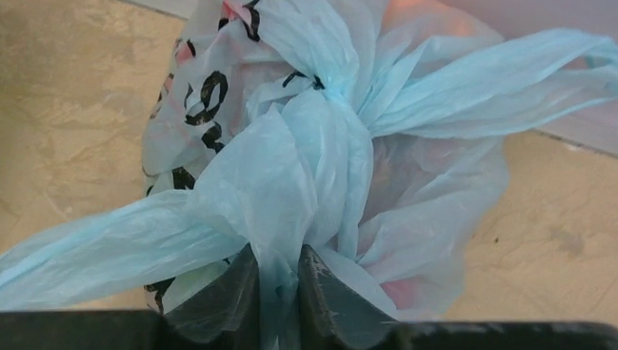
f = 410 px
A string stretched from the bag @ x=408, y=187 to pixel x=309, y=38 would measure 9.1cm.
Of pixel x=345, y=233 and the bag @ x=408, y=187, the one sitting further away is the bag @ x=408, y=187.
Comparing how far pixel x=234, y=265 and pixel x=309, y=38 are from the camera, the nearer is pixel x=234, y=265.
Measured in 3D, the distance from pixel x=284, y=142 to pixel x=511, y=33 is 20.7cm.
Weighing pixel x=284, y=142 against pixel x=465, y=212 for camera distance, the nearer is pixel x=284, y=142.
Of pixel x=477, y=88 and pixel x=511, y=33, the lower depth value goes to pixel x=477, y=88.
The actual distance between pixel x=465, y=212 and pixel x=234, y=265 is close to 14.5cm.
